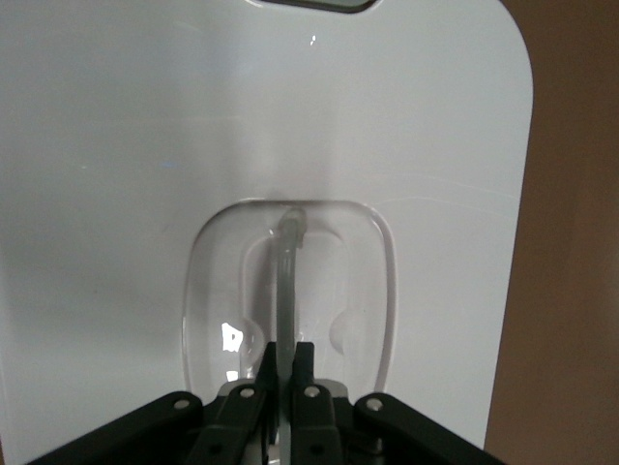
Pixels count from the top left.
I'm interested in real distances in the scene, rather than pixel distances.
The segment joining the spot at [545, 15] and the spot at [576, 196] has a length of 0.18 m.
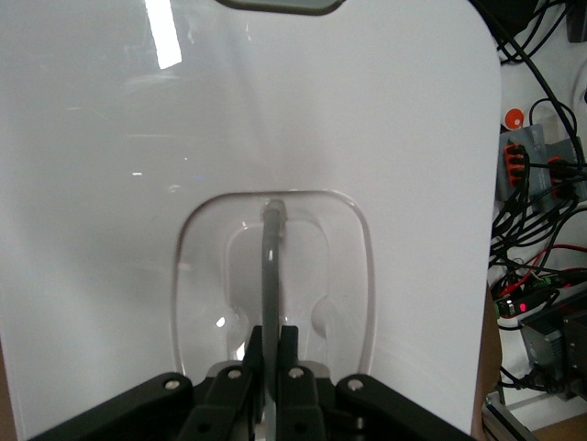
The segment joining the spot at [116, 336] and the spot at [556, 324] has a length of 0.59 m.
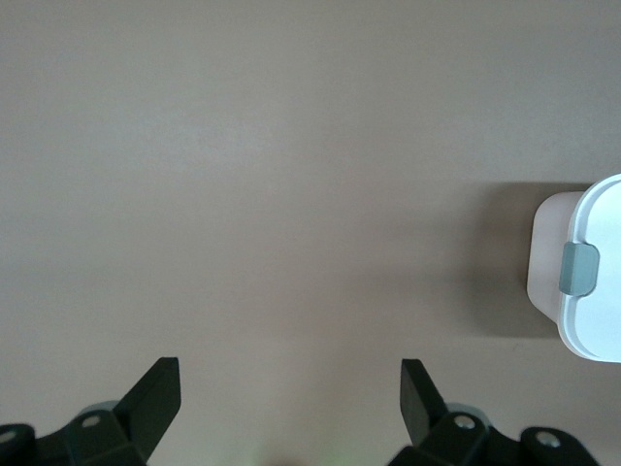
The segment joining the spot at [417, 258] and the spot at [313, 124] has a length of 0.27 m.
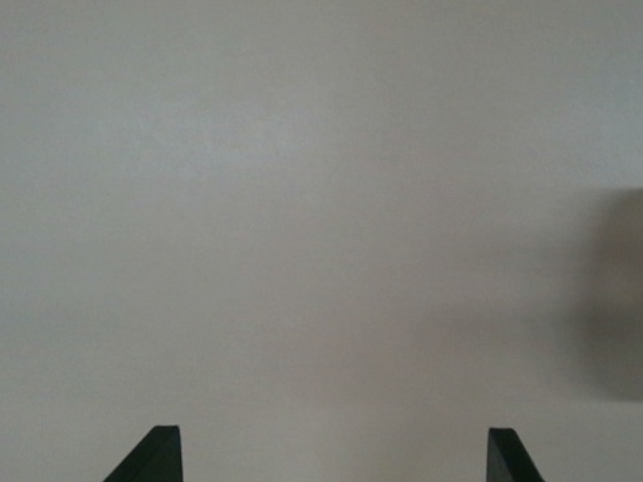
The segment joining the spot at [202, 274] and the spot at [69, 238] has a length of 0.17 m.
